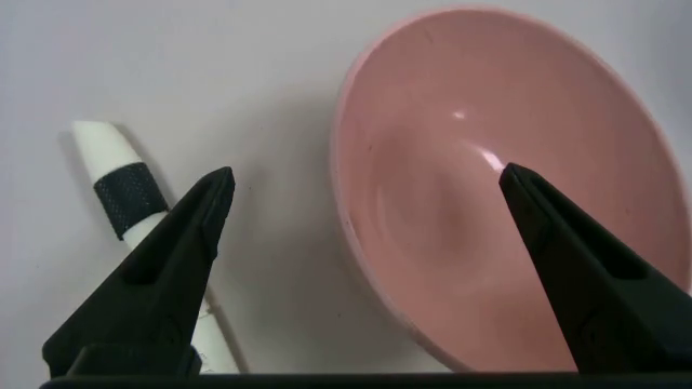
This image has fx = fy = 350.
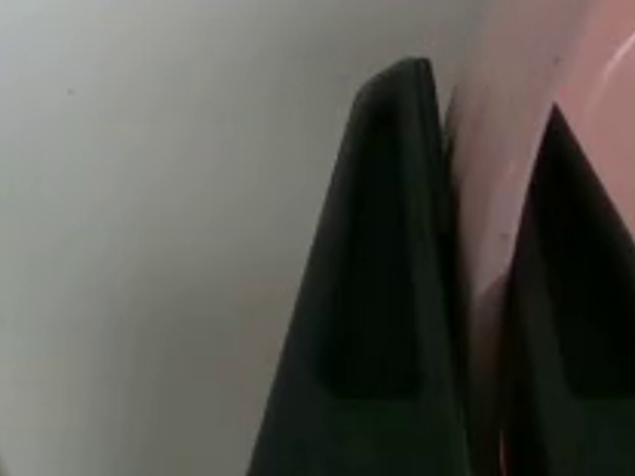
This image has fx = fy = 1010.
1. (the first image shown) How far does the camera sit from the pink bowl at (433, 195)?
About 20.8 cm.
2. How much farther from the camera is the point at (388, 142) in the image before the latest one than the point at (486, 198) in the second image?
10.4 cm.
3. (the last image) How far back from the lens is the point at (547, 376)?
About 7.8 cm.
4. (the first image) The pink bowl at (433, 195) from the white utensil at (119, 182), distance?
About 16.1 cm.
